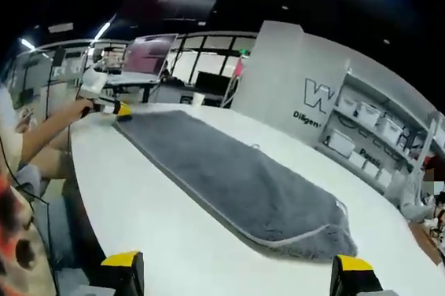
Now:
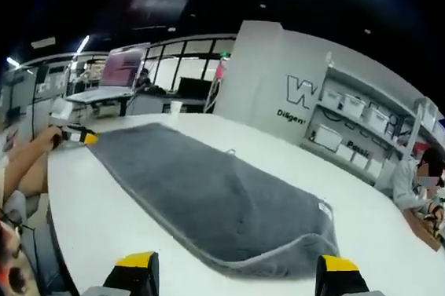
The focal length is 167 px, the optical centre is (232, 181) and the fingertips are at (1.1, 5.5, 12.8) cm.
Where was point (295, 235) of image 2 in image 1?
[318, 224]
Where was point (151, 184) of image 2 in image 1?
[183, 166]
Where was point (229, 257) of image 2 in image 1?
[262, 236]
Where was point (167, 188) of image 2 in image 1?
[198, 171]
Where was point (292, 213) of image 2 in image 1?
[314, 206]
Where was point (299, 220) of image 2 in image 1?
[320, 212]
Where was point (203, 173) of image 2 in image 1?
[232, 162]
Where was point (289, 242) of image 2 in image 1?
[314, 229]
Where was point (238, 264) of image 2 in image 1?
[270, 243]
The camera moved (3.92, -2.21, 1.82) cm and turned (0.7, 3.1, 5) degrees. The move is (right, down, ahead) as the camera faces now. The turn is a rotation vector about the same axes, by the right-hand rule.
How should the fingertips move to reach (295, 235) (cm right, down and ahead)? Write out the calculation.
In image 1: (318, 224)
Lens distortion: large, but it mostly cancels out here
With the camera's turn undone = (318, 224) rotated by (-0.7, -3.1, -5) degrees = (310, 218)
Disparity in y = 218 - 235 = -17 px
Pixels from centre = 218 - 181 = 37 px
Depth = (focal length * move down - pixels from centre * move ahead) / disparity = (167 * (-2.21) - 37 * 1.82) / (-17) = (-369.07 - 67.34) / (-17) = -436.41 / (-17) = 25.7 cm
Right of the camera ≈ 10.6 cm
Down from the camera ≈ 9.1 cm
Offset = (right, down, depth) - fingertips = (10.6, 9.1, 25.7) - (1.1, 5.5, 12.8) = (9.5, 3.6, 12.9) cm
Between the fingers? no
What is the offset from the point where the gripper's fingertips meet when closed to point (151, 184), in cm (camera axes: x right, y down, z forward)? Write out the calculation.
In image 1: (183, 166)
Lens distortion: too large to triangulate
Depth by eye ≈ 28.0 cm
Right of the camera ≈ -14.9 cm
Down from the camera ≈ 0.7 cm
Offset = (right, down, depth) - fingertips = (-14.9, 0.7, 28.0) - (1.1, 5.5, 12.8) = (-16.0, -4.8, 15.2) cm
Between the fingers? no
